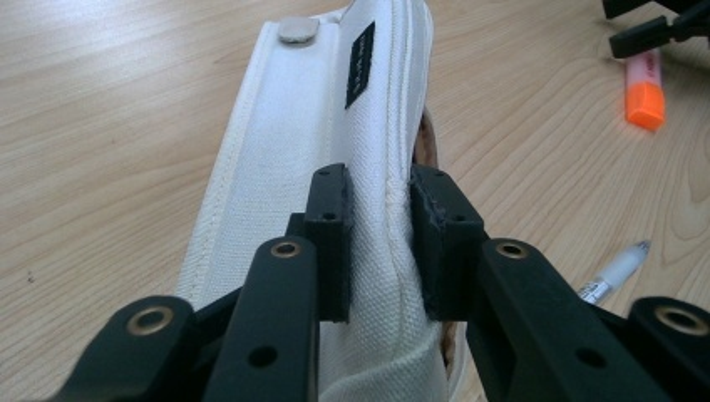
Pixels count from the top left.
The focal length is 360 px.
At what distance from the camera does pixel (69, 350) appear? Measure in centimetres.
14.4 cm.
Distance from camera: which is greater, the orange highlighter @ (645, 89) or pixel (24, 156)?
The orange highlighter @ (645, 89).
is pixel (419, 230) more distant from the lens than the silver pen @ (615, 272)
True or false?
False.
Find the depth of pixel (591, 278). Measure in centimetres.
20.3 cm.
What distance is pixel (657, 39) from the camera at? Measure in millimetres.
306 mm.
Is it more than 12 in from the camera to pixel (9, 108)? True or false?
False.
